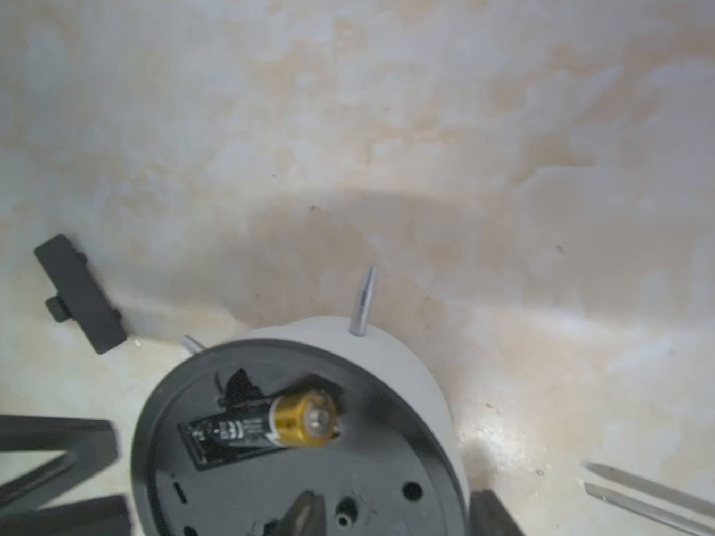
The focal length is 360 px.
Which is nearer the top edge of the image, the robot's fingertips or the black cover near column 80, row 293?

The black cover near column 80, row 293.

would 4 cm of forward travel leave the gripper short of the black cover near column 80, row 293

Yep.

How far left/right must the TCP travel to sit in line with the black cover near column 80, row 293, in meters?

Left 0.163 m.

